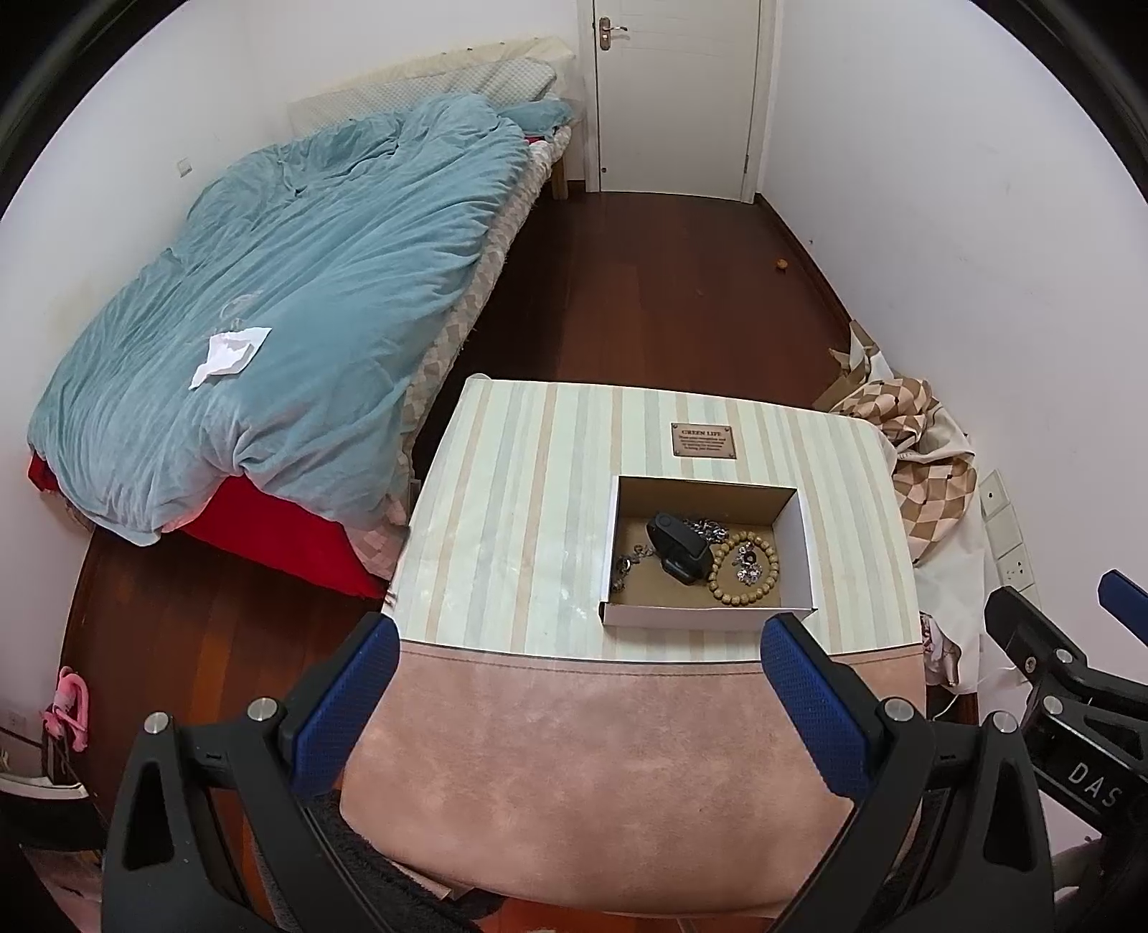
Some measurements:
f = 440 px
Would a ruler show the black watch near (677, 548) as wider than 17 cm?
No
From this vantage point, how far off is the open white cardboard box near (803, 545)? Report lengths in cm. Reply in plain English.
The camera is 35.0 cm from the open white cardboard box near (803, 545).
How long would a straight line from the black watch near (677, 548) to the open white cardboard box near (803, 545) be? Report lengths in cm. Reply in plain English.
About 11.5 cm.
